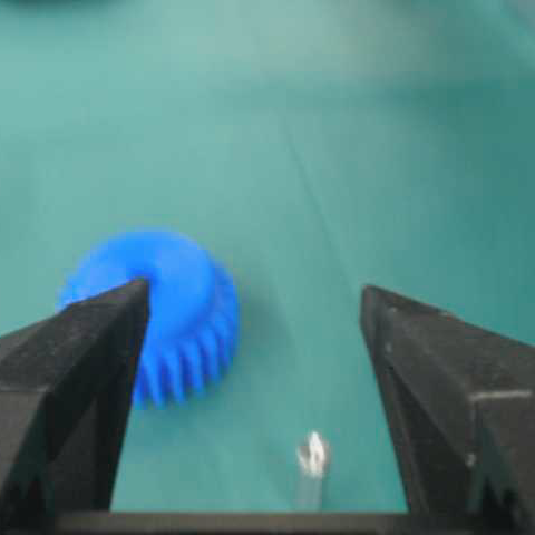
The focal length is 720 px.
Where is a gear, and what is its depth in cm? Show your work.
Location: (163, 307)
Edge pixels: (103, 242), (217, 381)
Span in pixels = sqrt((217 - 103)^2 + (381 - 242)^2) = 180 px
True span: about 8.1 cm
Distance = focal length * true span / span in pixels = 720 * 8.1 / 180 = 32.4 cm
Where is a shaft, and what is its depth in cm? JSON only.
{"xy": [312, 457], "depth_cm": 29.4}
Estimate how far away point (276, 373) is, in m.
0.327
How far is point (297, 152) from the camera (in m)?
0.440
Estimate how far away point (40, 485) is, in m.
0.095
